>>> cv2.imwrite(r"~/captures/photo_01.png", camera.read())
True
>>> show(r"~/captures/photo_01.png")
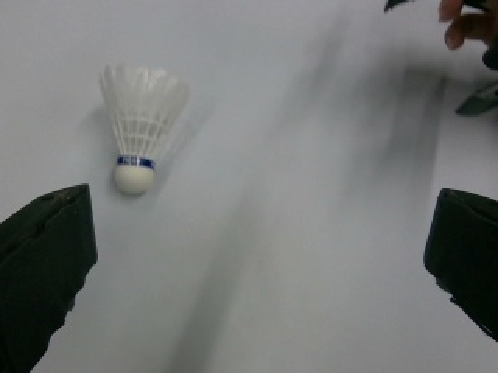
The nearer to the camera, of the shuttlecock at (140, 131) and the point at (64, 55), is the shuttlecock at (140, 131).
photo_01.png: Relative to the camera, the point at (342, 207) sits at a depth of 26 cm.
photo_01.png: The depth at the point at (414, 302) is 23 cm.
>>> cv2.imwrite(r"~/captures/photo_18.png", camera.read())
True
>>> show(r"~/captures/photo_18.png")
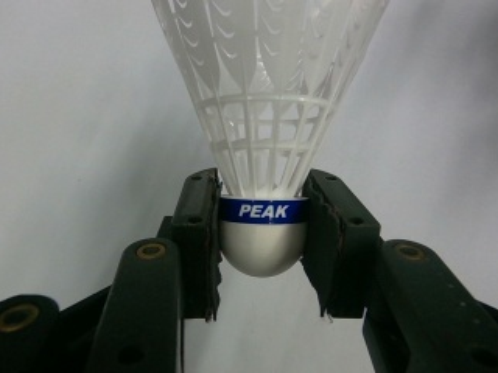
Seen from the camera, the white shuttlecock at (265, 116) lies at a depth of 7 cm.
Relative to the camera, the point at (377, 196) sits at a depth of 20 cm.
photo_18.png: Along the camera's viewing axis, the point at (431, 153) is 20 cm out.
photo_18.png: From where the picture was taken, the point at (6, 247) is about 17 cm away.
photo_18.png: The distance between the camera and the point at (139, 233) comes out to 18 cm.
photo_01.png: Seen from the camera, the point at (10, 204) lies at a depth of 22 cm.
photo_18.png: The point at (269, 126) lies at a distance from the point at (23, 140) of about 18 cm.
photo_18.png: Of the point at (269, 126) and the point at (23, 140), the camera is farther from the point at (23, 140).
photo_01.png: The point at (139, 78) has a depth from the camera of 21 cm.
